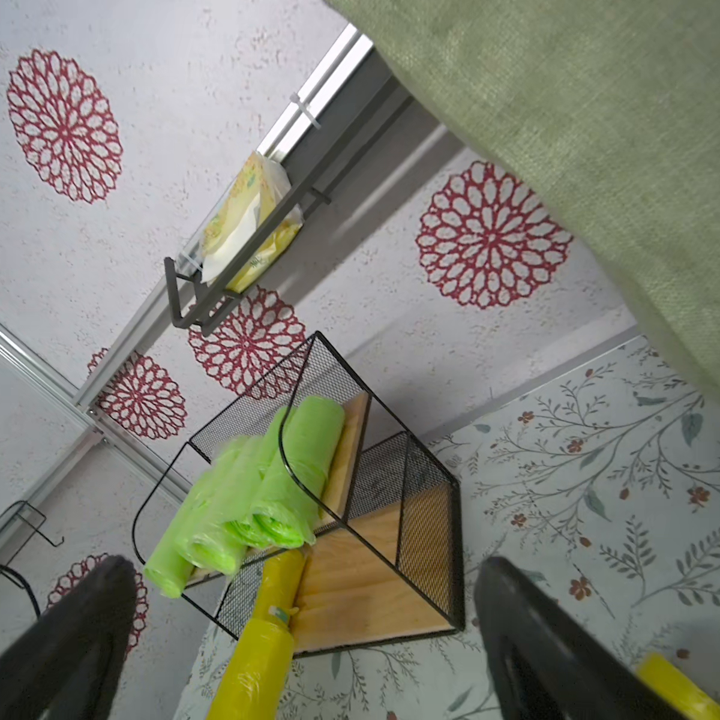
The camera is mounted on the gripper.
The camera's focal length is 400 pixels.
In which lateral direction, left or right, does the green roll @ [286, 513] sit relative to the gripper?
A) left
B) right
A)
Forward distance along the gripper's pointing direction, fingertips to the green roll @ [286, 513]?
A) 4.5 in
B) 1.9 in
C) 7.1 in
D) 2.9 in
C)
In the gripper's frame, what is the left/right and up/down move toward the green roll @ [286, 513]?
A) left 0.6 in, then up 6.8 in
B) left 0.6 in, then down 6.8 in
B)
